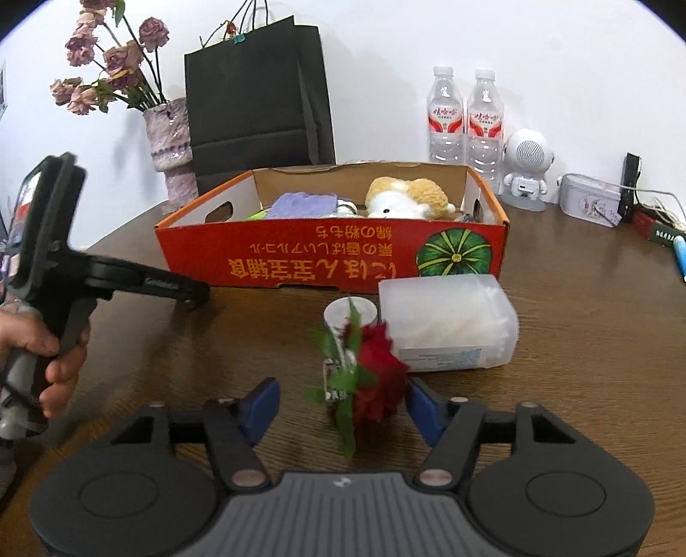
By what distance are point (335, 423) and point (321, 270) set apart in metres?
0.132

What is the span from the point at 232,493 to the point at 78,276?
17.4cm

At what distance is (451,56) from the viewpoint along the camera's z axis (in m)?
0.382

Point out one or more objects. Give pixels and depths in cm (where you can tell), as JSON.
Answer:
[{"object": "black paper bag", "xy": [256, 99], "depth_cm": 41.9}, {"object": "red artificial rose", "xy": [377, 369], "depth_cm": 12.4}, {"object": "white robot speaker", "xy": [528, 171], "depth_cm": 40.7}, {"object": "clear plastic tub", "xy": [450, 322]}, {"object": "white roll", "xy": [334, 312], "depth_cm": 23.7}, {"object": "tin", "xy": [589, 200], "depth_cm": 38.0}]

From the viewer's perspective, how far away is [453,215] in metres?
0.407

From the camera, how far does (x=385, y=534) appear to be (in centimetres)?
4.1

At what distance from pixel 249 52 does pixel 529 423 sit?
0.578 metres

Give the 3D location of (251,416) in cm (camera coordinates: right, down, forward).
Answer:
(-2.9, 3.3, 9.1)

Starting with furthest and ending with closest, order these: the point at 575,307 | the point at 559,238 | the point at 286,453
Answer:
the point at 559,238
the point at 575,307
the point at 286,453

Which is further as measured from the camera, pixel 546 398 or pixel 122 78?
pixel 122 78

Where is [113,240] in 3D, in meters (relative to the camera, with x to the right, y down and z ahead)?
(-0.461, -0.136, 0.501)

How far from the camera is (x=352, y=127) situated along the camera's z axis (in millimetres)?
514

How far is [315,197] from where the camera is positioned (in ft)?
1.347

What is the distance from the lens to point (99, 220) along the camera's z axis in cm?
87.1

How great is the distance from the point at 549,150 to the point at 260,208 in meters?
0.470

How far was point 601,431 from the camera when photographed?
13.6cm

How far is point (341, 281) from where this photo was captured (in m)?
0.263

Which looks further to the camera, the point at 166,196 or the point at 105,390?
the point at 166,196
